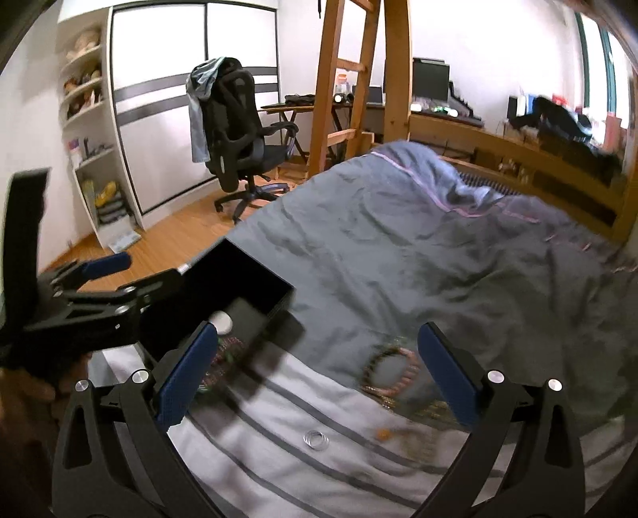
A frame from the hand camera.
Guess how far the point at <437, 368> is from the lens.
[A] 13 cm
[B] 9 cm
[B]
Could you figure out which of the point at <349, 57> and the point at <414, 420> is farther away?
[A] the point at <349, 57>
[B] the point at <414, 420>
[A]
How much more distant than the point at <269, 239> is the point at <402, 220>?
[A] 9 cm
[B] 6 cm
[B]
